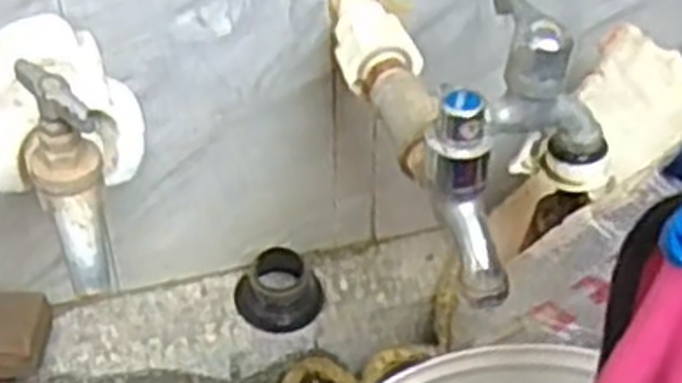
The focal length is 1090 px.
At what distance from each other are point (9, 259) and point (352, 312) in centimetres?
21.8

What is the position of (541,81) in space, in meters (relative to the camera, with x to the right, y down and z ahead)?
(0.094, -0.052, 0.521)

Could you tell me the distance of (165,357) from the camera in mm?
675

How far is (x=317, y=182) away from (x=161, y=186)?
3.96 inches

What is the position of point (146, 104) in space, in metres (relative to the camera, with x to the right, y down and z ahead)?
(-0.110, -0.049, 0.609)

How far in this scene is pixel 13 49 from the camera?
538 millimetres

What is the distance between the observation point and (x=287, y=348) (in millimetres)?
699

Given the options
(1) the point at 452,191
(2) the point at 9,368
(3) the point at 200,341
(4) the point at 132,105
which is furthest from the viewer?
(3) the point at 200,341

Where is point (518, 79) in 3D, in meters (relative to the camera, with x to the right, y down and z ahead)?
(0.084, -0.053, 0.525)

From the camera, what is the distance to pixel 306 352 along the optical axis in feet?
2.316

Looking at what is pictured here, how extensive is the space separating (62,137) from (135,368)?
0.256m

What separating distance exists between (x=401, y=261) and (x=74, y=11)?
28.1cm

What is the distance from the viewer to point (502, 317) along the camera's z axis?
61.8 cm

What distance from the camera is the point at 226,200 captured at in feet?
2.211

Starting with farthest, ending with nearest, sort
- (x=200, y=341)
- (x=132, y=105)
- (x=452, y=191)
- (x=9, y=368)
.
1. (x=200, y=341)
2. (x=9, y=368)
3. (x=132, y=105)
4. (x=452, y=191)

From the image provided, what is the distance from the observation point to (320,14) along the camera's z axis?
604 millimetres

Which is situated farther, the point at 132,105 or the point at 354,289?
the point at 354,289

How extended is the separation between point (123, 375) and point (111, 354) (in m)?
0.015

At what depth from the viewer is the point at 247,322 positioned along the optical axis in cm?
68.7

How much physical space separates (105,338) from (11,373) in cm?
7.9

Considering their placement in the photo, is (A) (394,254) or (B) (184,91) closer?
(B) (184,91)

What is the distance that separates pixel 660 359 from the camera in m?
0.376
